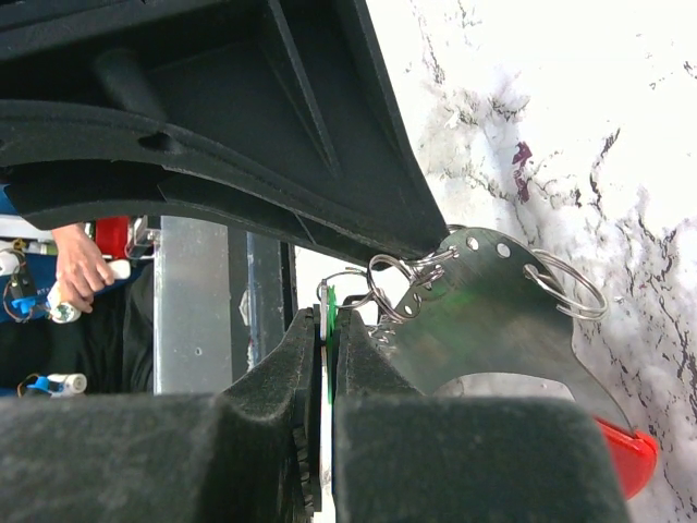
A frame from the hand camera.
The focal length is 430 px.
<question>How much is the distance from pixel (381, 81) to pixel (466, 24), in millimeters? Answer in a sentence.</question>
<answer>A string stretched from pixel (381, 81) to pixel (466, 24) would measure 122 mm.</answer>
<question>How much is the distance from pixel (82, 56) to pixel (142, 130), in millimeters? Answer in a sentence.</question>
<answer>A string stretched from pixel (82, 56) to pixel (142, 130) would measure 18 mm.</answer>
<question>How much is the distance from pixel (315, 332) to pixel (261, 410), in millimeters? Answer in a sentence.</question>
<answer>A string stretched from pixel (315, 332) to pixel (261, 410) would measure 52 mm.</answer>
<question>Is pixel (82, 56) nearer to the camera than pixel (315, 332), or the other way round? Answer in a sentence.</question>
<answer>Of pixel (315, 332) and pixel (82, 56), the camera is closer to pixel (82, 56).</answer>
